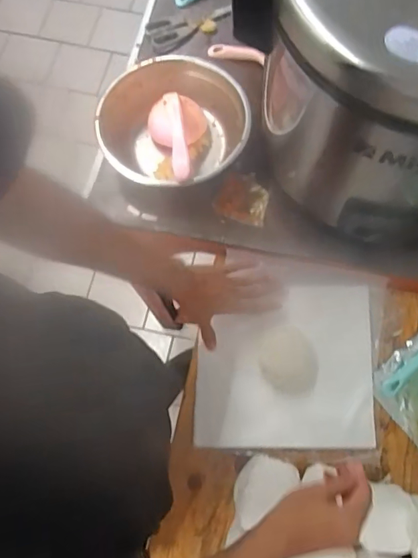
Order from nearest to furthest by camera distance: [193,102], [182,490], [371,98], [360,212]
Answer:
[371,98] < [360,212] < [182,490] < [193,102]

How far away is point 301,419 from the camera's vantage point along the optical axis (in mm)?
689

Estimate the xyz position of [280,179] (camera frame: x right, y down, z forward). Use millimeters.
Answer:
(118, -156, 723)

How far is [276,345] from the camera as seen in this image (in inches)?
28.48

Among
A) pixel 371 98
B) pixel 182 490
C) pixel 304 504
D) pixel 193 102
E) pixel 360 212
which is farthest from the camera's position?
pixel 193 102

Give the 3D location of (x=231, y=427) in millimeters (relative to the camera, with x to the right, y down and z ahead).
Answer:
(40, 219, 700)

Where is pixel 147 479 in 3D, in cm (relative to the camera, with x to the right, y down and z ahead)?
(-6.9, 24.2, 58.8)

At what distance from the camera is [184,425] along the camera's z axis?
0.708 m

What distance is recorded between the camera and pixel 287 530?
47.6cm

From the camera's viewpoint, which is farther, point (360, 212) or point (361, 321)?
point (361, 321)

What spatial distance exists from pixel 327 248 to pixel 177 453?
0.384 m

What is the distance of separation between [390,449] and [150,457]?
0.352m

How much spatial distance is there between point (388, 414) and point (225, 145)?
50.0cm

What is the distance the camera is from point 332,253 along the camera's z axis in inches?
28.79

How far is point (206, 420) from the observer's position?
2.322 ft

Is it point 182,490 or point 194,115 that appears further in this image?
point 194,115

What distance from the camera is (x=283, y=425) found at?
0.690 m

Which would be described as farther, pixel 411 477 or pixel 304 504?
pixel 411 477

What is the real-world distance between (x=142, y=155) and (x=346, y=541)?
0.642m

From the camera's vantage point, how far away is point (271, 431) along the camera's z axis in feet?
2.267

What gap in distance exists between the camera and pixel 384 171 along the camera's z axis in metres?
0.570

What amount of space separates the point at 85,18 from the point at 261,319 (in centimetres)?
167.7

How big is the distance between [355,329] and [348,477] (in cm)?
26.4
